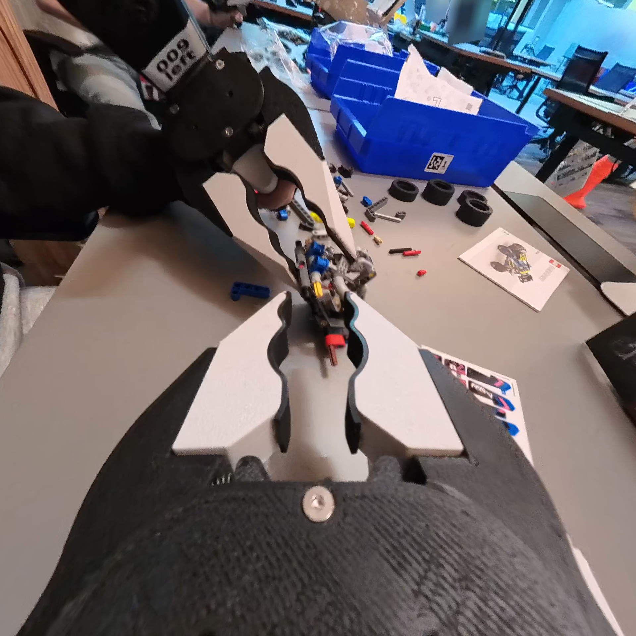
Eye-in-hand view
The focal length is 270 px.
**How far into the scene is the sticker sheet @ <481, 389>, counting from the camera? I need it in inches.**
About 8.6 in from the camera.

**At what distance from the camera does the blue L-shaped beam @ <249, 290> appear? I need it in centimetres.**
Roughly 22.4 cm.

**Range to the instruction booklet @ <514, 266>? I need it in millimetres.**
Maybe 342 mm.

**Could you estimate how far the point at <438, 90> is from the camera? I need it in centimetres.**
I'd say 51.4 cm.

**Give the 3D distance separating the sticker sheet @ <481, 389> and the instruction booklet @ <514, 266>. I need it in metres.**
Roughly 0.212 m in a straight line.

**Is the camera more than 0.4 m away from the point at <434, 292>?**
no

